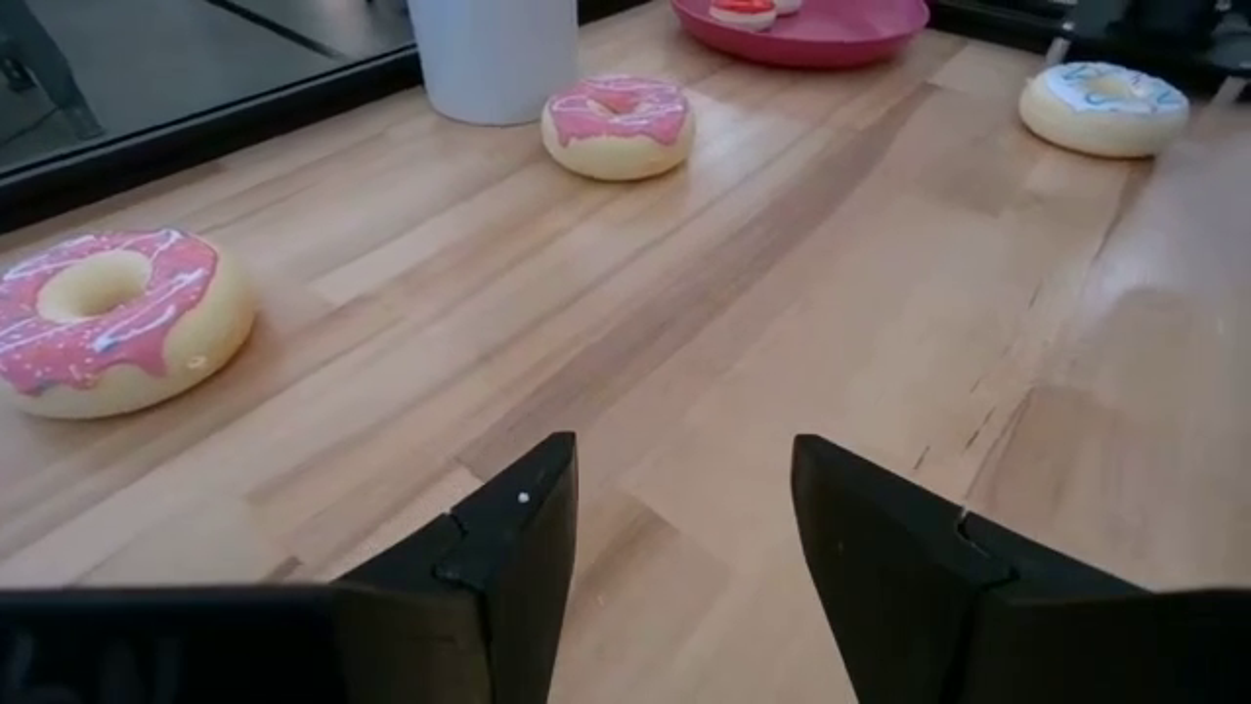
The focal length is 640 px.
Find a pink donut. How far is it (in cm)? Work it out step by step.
Position in the image: (622, 114)
Edges: (544, 128), (692, 128)
Size in the image = 692 - 544 = 148 px
True size: about 7.7 cm
Distance = focal length * true size / size in the image = 640 * 7.7 / 148 = 33.3 cm
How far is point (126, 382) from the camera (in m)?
0.20
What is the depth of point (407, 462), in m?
0.20
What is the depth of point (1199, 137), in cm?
39.2
